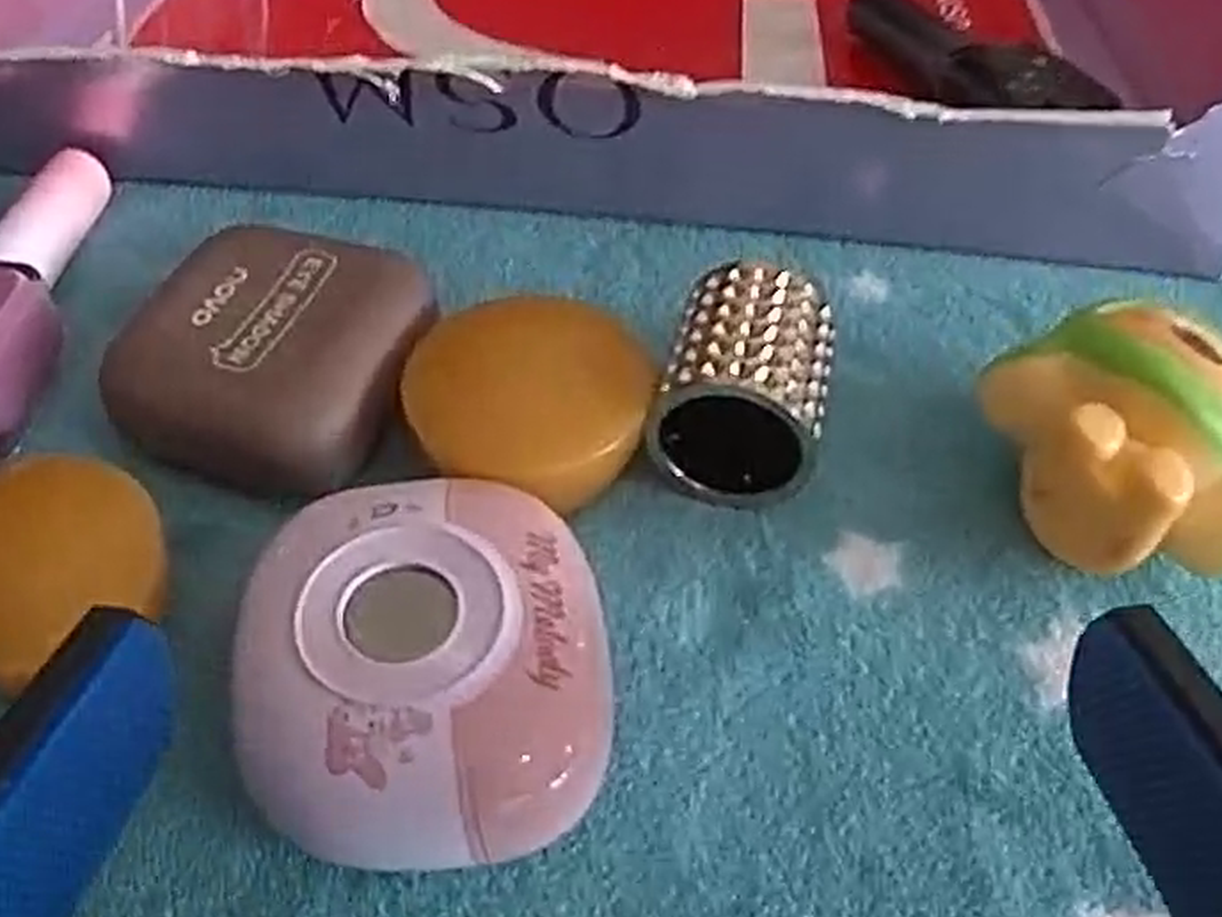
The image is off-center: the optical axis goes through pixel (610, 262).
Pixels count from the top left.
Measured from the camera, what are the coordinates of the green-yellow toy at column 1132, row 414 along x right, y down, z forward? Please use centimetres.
(6.8, 1.5, 13.2)
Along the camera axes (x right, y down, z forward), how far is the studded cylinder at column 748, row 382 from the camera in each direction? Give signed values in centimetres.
(1.8, 1.1, 14.8)
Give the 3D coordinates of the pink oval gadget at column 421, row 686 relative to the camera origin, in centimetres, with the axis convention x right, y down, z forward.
(-2.1, 4.1, 11.0)
